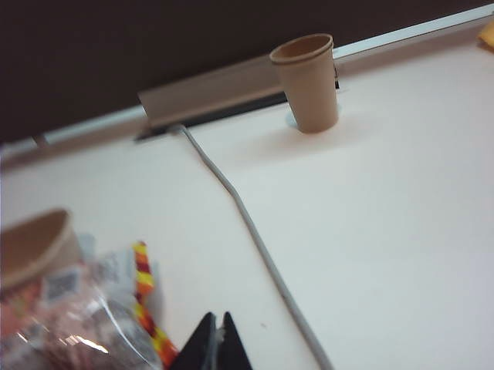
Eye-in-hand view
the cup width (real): 6.1 centimeters
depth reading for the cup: 40.1 centimeters
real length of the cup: 11.5 centimeters
